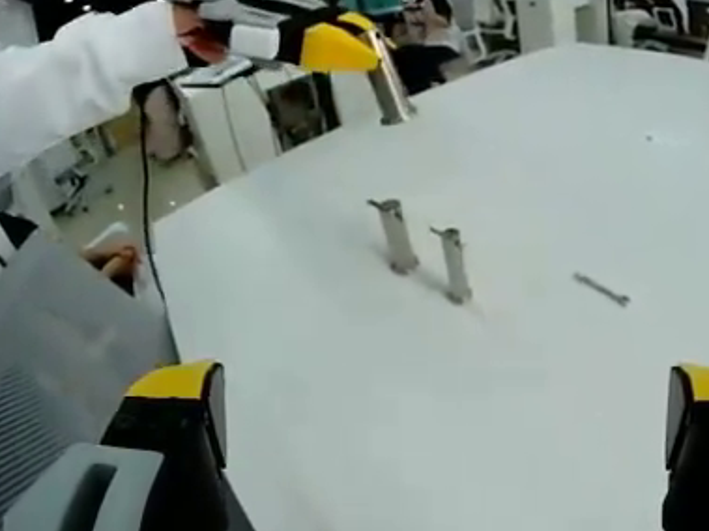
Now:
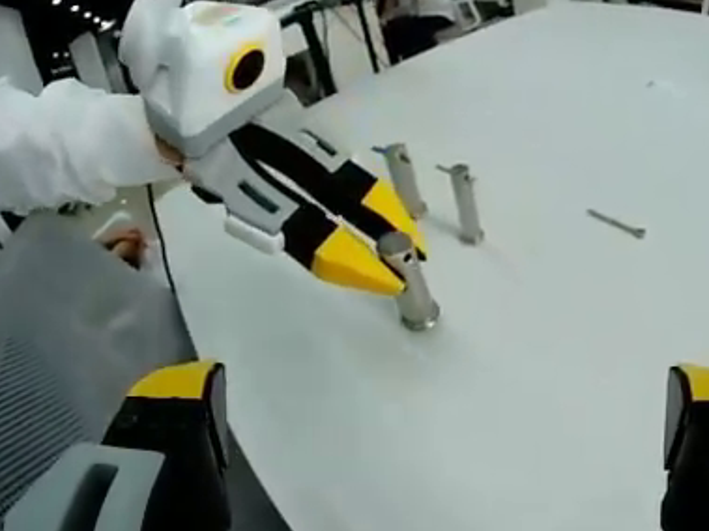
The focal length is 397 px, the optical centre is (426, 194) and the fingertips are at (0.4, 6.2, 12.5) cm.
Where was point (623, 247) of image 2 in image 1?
[608, 314]
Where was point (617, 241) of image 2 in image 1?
[602, 308]
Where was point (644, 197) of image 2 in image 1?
[632, 261]
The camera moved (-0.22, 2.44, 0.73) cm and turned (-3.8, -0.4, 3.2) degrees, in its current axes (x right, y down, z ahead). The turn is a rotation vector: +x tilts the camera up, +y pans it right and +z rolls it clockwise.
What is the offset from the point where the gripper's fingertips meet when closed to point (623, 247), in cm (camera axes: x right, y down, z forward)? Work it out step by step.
Same point in image 1: (608, 314)
Lens distortion: too large to triangulate
Depth ~ 25.8 cm
Right of the camera ~ 14.1 cm
Down from the camera ~ 3.8 cm
From the fingertips = (right, down, depth) - fingertips = (14.1, 3.8, 25.8) - (0.4, 6.2, 12.5) = (13.7, -2.4, 13.3) cm
Between the fingers? no
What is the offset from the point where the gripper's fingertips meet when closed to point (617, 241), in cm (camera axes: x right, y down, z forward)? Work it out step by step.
Same point in image 1: (602, 308)
Lens distortion: too large to triangulate
Depth ~ 26.4 cm
Right of the camera ~ 13.8 cm
Down from the camera ~ 3.4 cm
From the fingertips = (right, down, depth) - fingertips = (13.8, 3.4, 26.4) - (0.4, 6.2, 12.5) = (13.4, -2.8, 13.9) cm
Between the fingers? no
